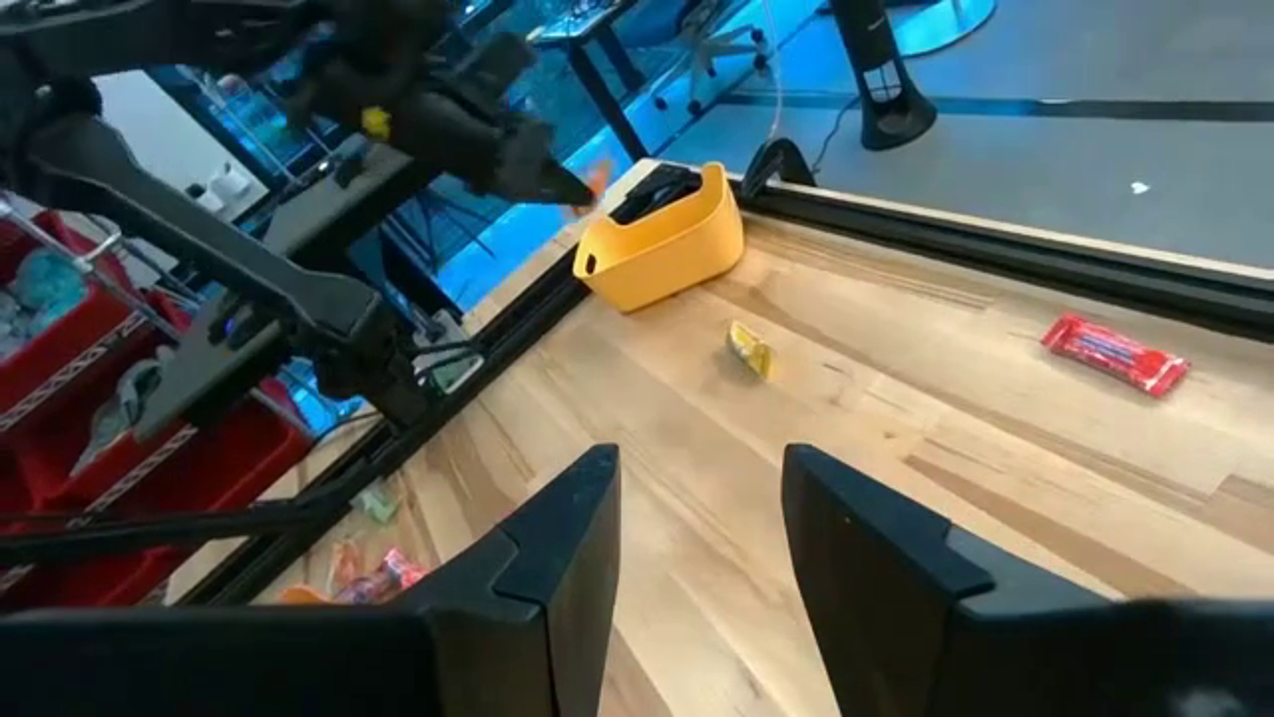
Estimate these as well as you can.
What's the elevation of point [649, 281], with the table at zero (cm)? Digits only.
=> 2.6
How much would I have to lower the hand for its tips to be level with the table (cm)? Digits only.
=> 22.7
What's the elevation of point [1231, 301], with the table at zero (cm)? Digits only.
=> 1.5
